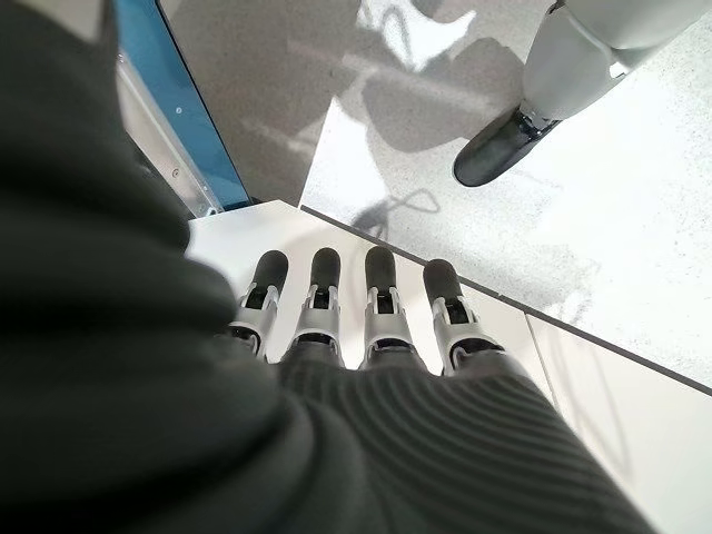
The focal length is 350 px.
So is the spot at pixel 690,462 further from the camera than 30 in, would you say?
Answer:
no
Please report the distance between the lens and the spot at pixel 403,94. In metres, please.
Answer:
0.526 m
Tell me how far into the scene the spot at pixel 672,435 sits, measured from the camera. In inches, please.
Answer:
13.2 in
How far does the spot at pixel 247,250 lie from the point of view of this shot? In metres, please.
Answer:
0.404 m
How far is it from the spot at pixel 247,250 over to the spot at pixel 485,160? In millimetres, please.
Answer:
345 mm
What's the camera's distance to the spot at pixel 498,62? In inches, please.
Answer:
18.4 in
